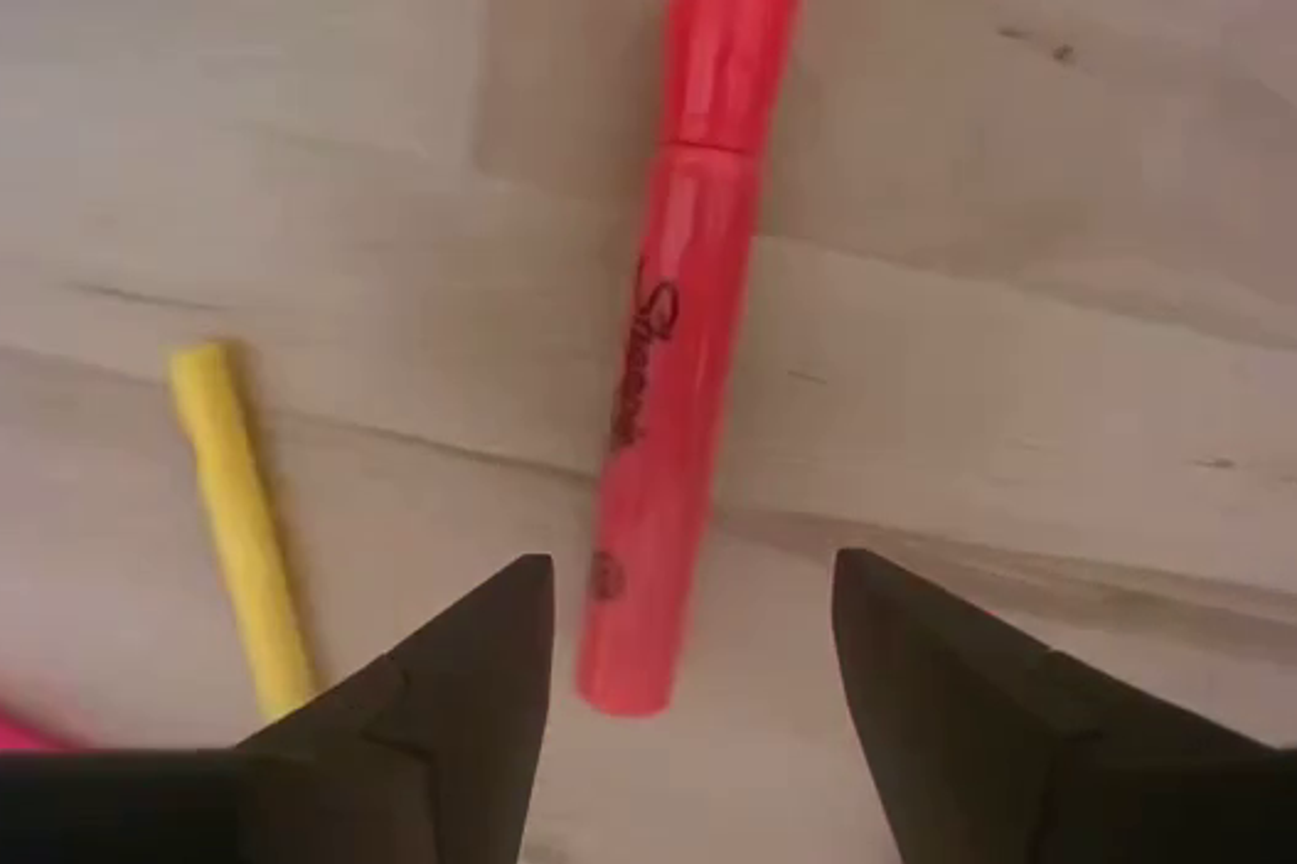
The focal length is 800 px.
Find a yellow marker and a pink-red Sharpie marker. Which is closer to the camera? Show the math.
Yellow marker: at (247, 528), depth ≈ 14.2 cm
Pink-red Sharpie marker: at (675, 345), depth ≈ 11.6 cm
Depths: 11.6 < 14.2
Closer to the camera: pink-red Sharpie marker
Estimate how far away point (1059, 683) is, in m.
0.069
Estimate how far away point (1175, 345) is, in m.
0.128
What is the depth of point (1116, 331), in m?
0.127
